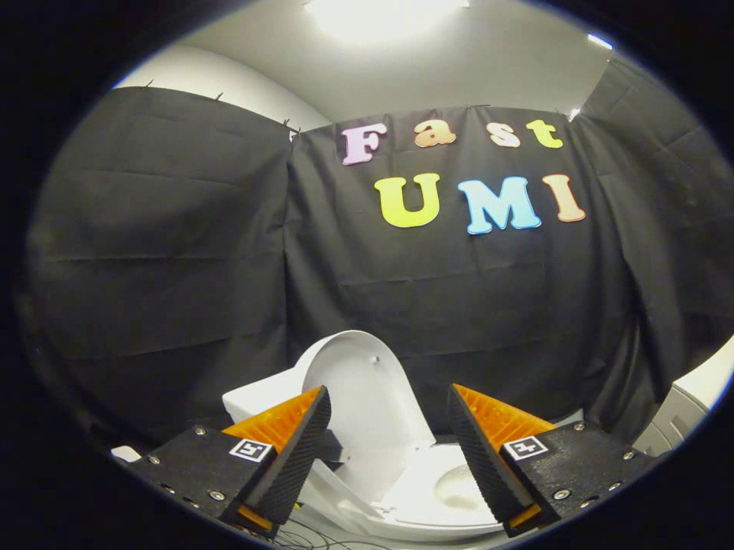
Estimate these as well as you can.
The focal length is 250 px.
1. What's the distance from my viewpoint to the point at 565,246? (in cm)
88.0 centimeters
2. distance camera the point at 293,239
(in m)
1.270 meters
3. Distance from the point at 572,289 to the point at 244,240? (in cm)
160.2 centimeters
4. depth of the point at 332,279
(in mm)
1194 millimeters
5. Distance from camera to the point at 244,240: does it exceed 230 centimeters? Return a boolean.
false
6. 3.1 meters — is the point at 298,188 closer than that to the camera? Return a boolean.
true
